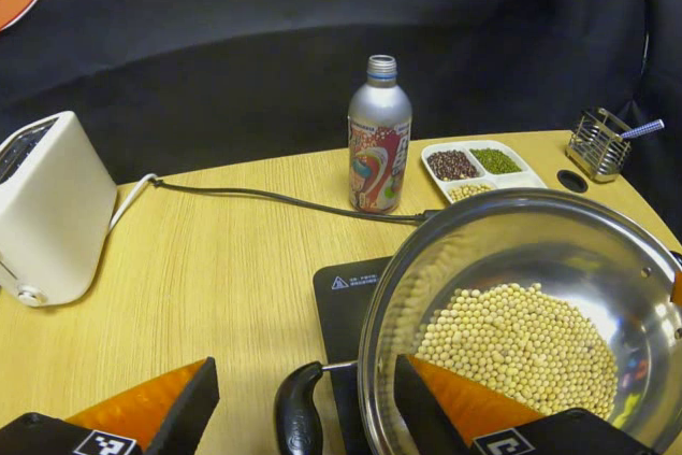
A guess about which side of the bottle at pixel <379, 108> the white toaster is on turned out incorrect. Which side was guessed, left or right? right
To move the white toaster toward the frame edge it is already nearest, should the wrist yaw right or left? right
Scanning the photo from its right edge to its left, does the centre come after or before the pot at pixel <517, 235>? after
